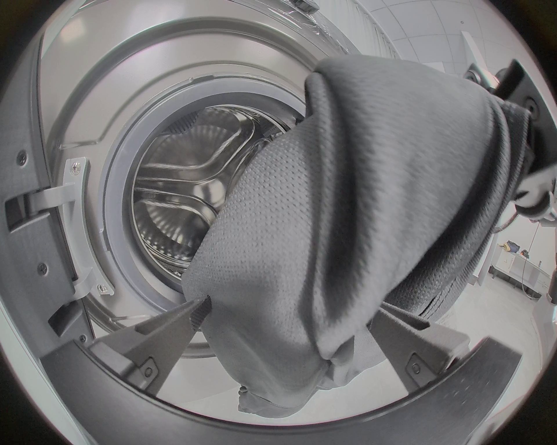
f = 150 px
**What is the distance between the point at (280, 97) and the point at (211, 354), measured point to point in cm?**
37.1 cm

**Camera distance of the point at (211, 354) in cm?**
18.2 cm

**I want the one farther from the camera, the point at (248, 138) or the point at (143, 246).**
the point at (248, 138)

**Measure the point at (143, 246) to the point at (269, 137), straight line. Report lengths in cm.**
43.4 cm

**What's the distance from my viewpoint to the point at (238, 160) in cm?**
41.3 cm

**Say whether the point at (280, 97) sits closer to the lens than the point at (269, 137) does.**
yes

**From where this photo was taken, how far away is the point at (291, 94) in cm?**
14.2 cm

